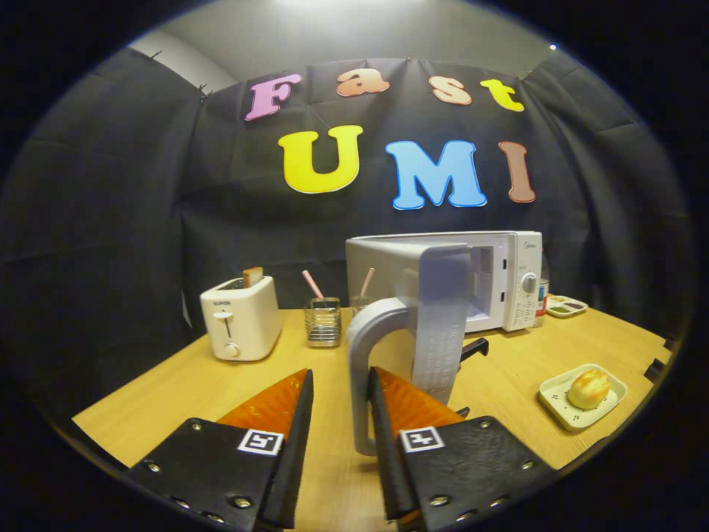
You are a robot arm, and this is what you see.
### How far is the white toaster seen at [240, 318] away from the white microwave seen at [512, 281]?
0.553 meters.

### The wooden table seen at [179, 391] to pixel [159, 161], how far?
0.912 meters.

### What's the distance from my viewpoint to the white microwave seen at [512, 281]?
0.427 meters.

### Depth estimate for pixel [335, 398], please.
0.318 meters.

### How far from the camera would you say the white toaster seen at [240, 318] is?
0.417 meters.

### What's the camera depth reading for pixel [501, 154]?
0.726 meters.

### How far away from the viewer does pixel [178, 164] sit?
0.726 meters.

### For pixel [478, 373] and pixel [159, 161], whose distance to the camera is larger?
Pixel [159, 161].

